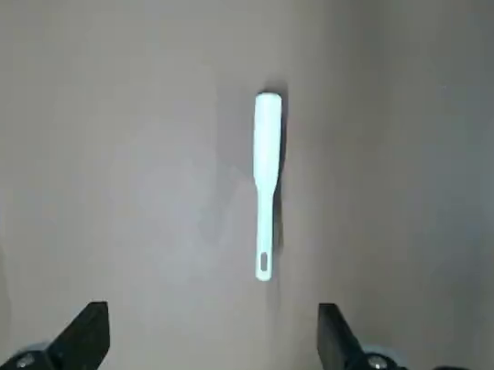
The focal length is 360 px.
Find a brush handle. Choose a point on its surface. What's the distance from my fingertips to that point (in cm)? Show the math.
Where the fingertips would meet: at (215, 309), depth ≈ 15.6 cm
Brush handle: at (264, 252), depth ≈ 53.6 cm
Ahead = object depth - fingertip depth = 53.6 - 15.6 = 38.0 cm
Right of the fingertips ≈ 5.3 cm
Down from the fingertips ≈ 3.8 cm
Distance = √(ahead² + right² + down²) = √(38.0² + 5.3² + 3.8²) = 38.6 cm
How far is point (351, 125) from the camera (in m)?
0.562
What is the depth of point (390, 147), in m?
0.564
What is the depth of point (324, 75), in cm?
55.3
